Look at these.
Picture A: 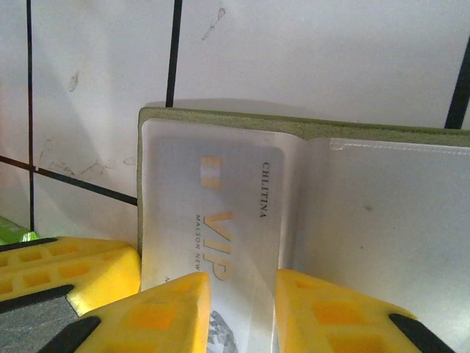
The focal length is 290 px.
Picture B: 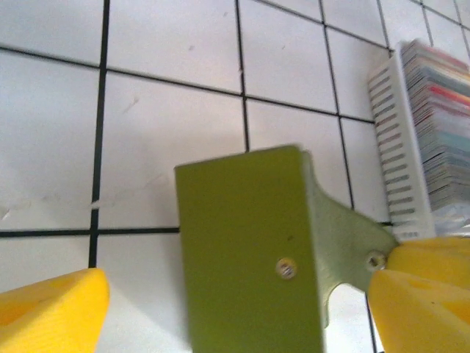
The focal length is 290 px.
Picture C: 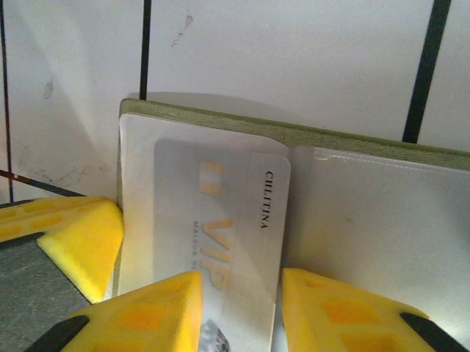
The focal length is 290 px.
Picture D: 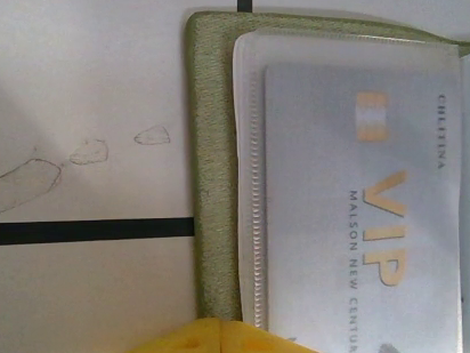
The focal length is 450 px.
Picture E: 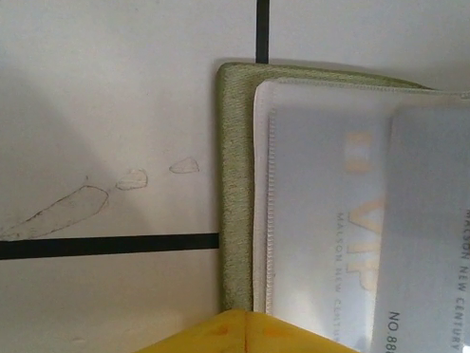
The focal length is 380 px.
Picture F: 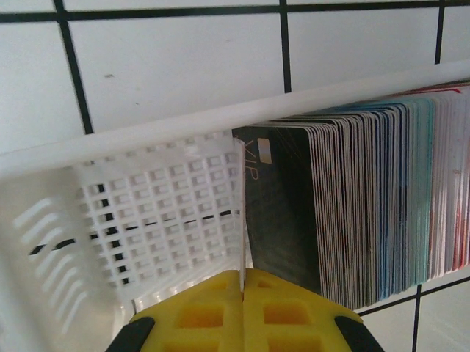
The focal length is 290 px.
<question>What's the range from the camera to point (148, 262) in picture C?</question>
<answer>About 4.8 in</answer>
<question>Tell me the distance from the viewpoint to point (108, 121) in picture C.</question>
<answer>About 5.2 in</answer>
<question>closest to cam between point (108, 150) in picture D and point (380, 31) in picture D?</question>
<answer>Point (108, 150) in picture D</answer>
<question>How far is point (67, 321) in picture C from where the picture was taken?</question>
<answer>About 2.5 in</answer>
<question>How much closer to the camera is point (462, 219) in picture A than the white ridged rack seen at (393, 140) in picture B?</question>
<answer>7.6 in</answer>
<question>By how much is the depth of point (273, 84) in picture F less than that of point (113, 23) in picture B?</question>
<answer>1.6 in</answer>
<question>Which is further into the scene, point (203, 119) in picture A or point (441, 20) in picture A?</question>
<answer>Point (203, 119) in picture A</answer>
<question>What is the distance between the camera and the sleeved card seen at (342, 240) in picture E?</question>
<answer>About 3.9 in</answer>
